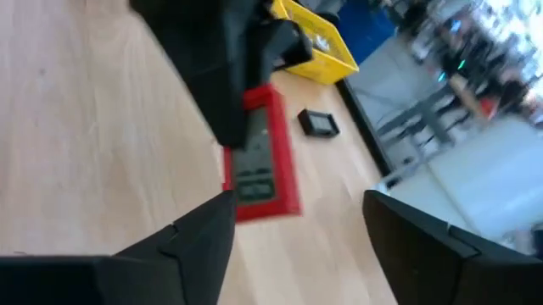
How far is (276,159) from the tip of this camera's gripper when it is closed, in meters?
0.021

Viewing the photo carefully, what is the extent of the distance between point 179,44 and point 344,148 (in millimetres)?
339

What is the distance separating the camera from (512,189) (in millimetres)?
259

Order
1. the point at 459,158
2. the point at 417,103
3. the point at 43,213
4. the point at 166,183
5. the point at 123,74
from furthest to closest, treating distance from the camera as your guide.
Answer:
1. the point at 417,103
2. the point at 459,158
3. the point at 123,74
4. the point at 166,183
5. the point at 43,213

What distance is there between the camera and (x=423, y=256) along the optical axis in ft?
0.230

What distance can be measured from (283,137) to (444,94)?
2698 millimetres

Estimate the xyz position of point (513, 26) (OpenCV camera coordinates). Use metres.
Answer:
(2.923, -1.548, 3.310)

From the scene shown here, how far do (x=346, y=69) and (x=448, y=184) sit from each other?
0.834 feet

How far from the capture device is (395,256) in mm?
83

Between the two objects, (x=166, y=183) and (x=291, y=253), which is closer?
(x=166, y=183)

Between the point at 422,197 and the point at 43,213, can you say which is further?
the point at 422,197

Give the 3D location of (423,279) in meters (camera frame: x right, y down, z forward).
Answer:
(0.039, 0.032, 0.071)

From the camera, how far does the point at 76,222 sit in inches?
6.52

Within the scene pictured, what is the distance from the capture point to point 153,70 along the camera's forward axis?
0.265m

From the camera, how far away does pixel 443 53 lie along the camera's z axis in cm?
457.7

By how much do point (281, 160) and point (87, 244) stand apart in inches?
5.26

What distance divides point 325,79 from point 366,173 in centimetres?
17.7

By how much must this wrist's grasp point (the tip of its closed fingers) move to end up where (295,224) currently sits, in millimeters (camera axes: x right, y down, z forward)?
(13, 52, 171)

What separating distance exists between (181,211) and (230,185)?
10.6cm

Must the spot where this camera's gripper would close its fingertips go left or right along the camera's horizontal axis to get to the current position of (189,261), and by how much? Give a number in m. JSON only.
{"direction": "left", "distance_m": 0.030}

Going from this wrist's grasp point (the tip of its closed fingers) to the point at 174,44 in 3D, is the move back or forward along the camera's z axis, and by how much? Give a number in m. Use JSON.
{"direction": "forward", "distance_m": 0.022}

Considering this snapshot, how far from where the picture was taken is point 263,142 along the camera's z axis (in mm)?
124

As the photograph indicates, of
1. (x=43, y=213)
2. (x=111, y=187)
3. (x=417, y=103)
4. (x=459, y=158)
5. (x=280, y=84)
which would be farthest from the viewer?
(x=417, y=103)

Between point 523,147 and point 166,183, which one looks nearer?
point 166,183

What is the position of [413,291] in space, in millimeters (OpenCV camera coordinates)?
(39, 38, 75)

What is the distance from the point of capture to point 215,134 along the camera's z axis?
132 mm

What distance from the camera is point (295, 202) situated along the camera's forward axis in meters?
0.113
